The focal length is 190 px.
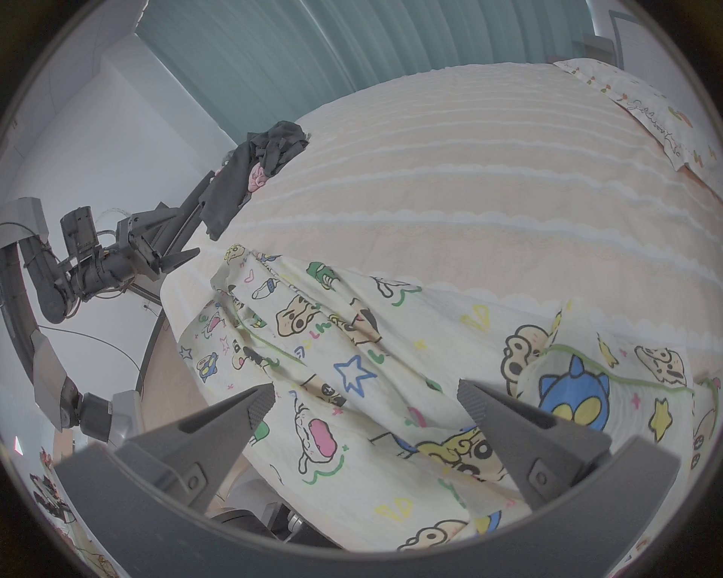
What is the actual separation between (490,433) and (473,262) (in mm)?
118

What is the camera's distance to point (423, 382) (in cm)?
10.1

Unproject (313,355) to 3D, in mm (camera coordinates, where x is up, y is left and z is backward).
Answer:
(-46, 33, -131)

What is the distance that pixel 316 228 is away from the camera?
0.819 feet

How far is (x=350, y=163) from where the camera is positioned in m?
0.302

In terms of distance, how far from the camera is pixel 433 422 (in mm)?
89

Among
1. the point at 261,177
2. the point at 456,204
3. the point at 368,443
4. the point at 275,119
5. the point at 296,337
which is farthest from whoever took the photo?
the point at 275,119

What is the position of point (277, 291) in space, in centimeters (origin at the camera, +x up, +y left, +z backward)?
(-0.2, 8.6, -19.0)

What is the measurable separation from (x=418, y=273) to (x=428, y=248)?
0.086 ft

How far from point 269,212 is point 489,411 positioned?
0.430m

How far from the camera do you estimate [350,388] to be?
107 mm

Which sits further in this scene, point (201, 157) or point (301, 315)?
point (201, 157)

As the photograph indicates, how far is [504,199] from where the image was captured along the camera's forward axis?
0.485ft

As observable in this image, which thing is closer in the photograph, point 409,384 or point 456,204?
point 409,384

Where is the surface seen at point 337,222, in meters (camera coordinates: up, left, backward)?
(0.084, 0.029, -0.235)

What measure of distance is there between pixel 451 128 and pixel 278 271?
1.101 feet

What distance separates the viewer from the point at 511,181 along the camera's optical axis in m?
0.152

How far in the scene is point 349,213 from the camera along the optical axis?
23.2 centimetres

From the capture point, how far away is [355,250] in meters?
0.200

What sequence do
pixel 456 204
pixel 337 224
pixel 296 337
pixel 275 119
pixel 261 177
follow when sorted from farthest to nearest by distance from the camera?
pixel 275 119 > pixel 261 177 > pixel 337 224 > pixel 456 204 > pixel 296 337

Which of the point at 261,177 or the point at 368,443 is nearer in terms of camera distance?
the point at 368,443

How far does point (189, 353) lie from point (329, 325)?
27.5 cm

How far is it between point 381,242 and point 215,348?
24.4 centimetres
